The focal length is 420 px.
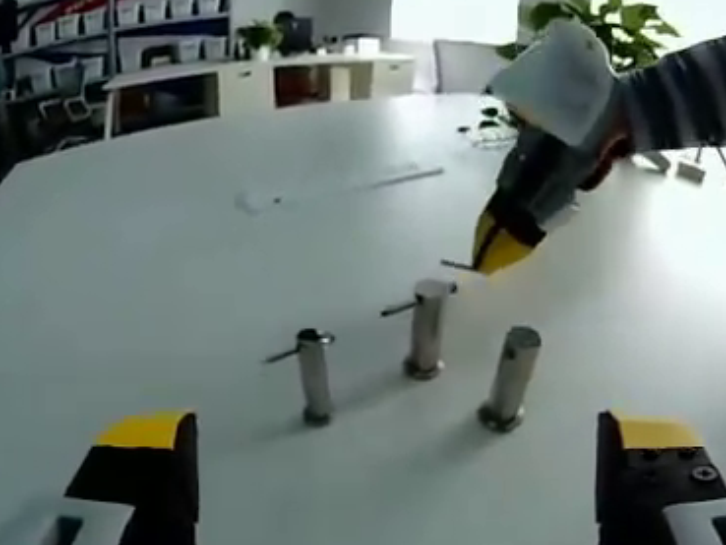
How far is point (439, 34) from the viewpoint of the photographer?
3.436 meters

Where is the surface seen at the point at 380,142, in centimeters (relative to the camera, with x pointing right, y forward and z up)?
(3.2, 74.7, 24.0)

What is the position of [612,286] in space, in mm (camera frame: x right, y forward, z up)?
(239, 351, -18)

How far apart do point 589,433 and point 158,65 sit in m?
5.271

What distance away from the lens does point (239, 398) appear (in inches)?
9.76

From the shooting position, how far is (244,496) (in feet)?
0.624

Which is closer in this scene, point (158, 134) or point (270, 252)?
point (270, 252)

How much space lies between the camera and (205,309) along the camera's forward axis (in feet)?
1.055

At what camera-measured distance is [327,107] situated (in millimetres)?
1056

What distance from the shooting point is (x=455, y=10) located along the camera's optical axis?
317.9 centimetres

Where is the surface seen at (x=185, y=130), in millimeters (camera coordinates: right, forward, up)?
(-406, 847, 311)

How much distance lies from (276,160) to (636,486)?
0.652 m

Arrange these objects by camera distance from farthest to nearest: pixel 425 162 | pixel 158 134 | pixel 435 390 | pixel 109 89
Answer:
pixel 109 89
pixel 158 134
pixel 425 162
pixel 435 390

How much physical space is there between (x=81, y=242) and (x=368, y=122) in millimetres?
656

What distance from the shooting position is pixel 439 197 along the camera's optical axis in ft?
1.713

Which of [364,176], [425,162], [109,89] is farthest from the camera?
[109,89]

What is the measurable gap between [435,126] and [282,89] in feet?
10.389

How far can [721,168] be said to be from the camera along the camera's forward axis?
2.590 ft

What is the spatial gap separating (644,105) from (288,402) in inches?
12.30

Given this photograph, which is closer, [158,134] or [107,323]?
[107,323]

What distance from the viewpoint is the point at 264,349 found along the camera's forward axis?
287 mm

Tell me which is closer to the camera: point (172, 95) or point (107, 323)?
point (107, 323)

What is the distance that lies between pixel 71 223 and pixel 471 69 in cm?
167.1
